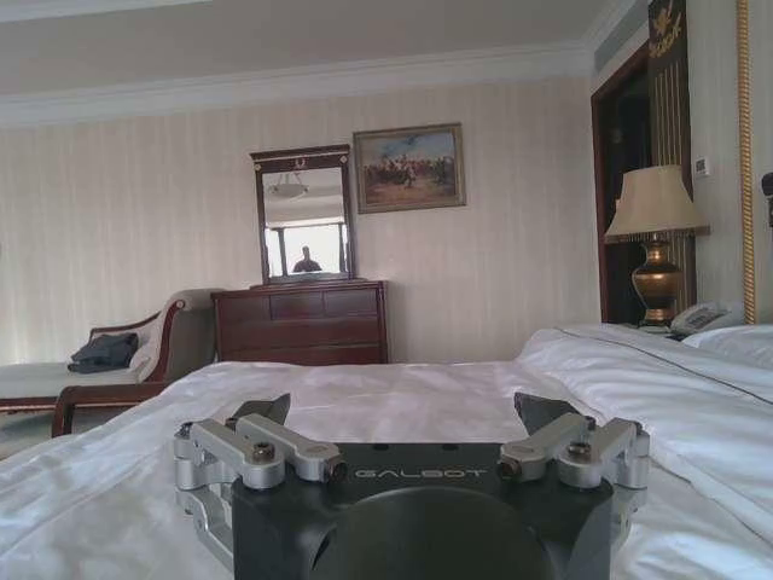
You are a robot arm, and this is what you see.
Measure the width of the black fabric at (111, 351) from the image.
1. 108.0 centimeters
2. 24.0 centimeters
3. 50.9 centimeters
2.
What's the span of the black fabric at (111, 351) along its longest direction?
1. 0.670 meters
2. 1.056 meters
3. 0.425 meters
3.
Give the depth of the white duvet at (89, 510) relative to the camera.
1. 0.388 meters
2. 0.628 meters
2.
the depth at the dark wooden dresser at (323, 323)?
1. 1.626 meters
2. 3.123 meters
2.
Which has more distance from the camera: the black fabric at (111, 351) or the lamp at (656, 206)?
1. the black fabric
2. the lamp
1.
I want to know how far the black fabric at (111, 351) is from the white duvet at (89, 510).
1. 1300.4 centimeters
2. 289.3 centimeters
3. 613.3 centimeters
2.
